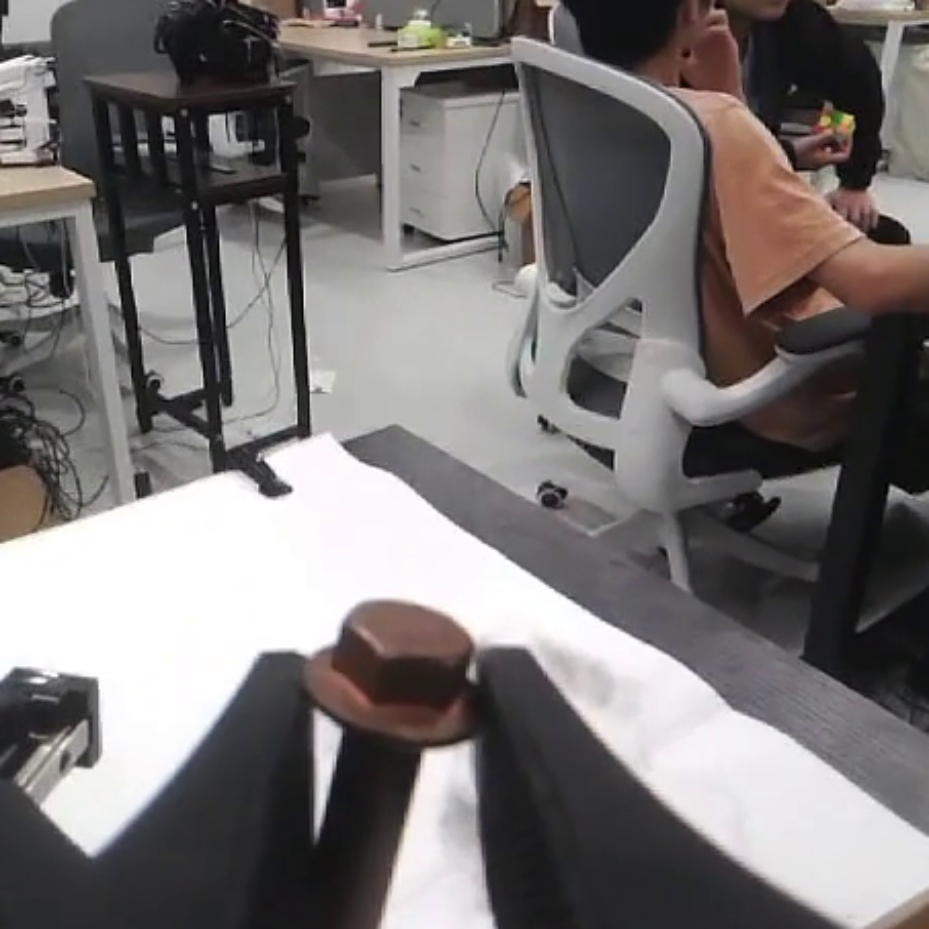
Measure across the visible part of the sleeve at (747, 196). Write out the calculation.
Physical size ≈ 19.4 cm
Opposite edges: (710, 147), (805, 275)
Size in the image = √((805 - 710)² + (275 - 147)²) = 159 px
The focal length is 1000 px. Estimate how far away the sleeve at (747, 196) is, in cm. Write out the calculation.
Distance from the camera = focal length × physical size / size in the image = 1000 × 19.4 / 159 = 122.0 cm
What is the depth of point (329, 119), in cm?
425.5
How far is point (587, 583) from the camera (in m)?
0.672
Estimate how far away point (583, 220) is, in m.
1.480
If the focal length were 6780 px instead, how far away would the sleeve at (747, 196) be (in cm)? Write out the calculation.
Distance from the camera = focal length × physical size / size in the image = 6780 × 19.4 / 159 = 827.2 cm
